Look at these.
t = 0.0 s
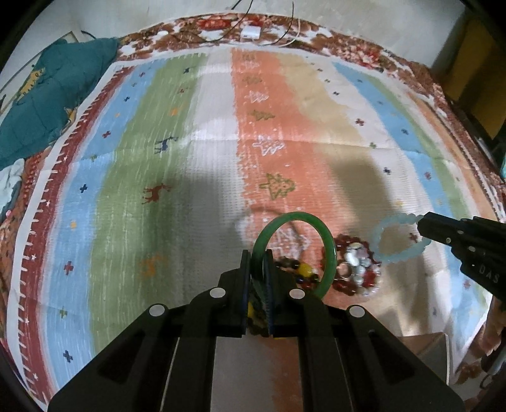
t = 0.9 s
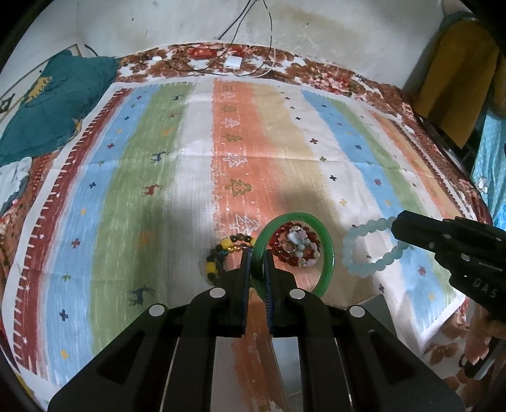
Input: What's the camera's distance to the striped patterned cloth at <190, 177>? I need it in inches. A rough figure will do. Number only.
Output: 12
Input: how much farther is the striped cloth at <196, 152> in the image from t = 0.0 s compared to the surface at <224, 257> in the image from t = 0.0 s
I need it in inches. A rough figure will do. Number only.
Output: 2
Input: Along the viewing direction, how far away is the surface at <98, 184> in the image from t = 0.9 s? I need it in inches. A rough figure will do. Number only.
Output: 10
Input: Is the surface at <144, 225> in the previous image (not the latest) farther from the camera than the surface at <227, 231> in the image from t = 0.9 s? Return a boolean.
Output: False
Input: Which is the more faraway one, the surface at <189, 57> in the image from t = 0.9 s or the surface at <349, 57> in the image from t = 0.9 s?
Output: surface at <349, 57> in the image from t = 0.9 s
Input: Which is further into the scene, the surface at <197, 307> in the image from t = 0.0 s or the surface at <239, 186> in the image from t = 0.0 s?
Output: surface at <239, 186> in the image from t = 0.0 s
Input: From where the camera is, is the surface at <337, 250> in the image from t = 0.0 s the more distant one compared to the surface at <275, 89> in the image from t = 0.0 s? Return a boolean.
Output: False
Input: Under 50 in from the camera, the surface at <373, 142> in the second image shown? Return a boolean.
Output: True
